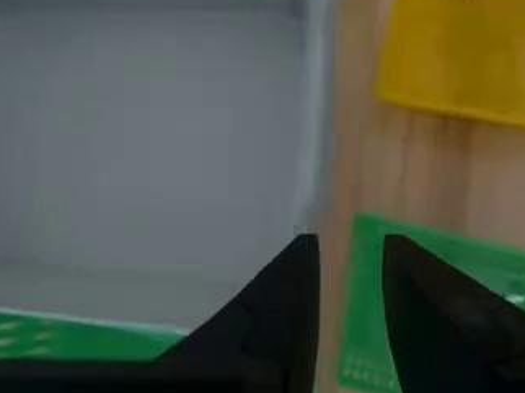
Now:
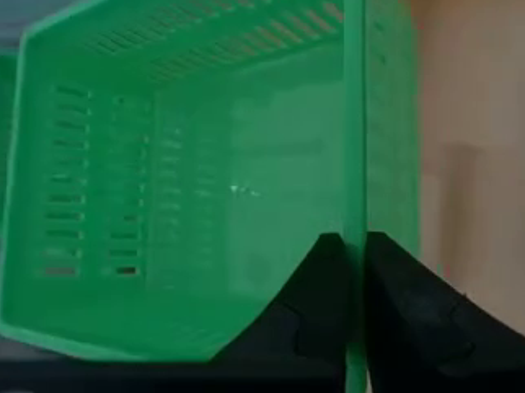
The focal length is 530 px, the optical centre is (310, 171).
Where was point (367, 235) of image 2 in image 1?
on the gripper
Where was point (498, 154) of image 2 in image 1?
out of view
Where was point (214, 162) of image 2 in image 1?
out of view
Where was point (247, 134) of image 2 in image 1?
out of view
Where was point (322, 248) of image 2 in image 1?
on the gripper
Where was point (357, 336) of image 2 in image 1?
on the gripper
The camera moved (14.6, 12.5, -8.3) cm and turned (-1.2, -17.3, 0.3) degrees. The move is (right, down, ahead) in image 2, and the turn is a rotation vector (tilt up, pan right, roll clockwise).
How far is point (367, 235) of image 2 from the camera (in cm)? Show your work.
In image 1: it moves with the camera, so can't triangulate
Estimated depth ≈ 10.3 cm
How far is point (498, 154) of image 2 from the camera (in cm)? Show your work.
In image 1: out of view, so can't triangulate
Estimated depth ≈ 38.8 cm
